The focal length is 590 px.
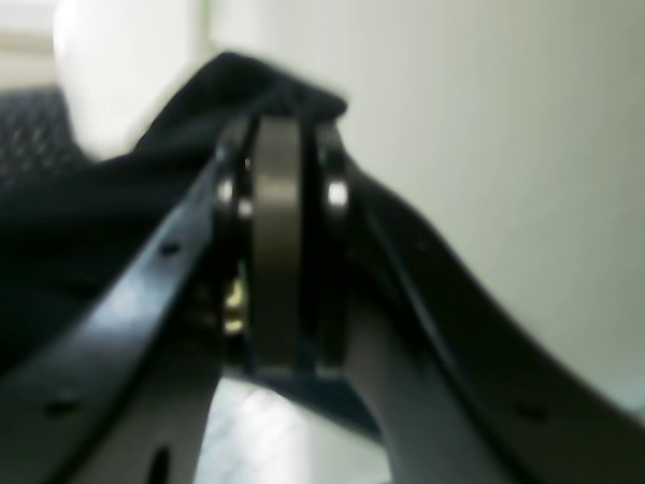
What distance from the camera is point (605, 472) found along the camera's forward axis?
0.053 metres

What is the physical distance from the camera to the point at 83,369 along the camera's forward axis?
0.206 ft

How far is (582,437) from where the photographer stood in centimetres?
5.7

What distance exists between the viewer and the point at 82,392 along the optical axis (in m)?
0.060
